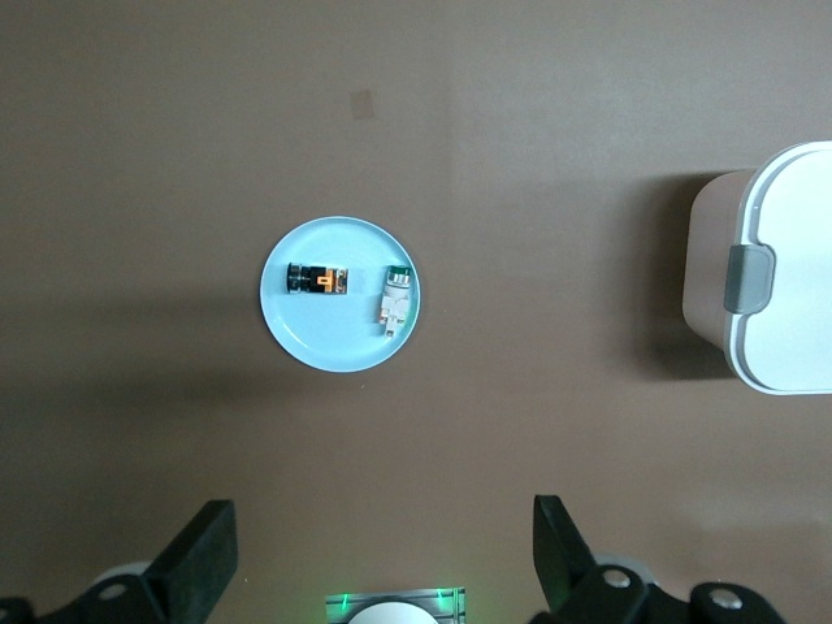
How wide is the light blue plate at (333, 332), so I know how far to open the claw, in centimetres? 18 centimetres
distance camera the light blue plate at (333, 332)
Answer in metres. 0.61 metres
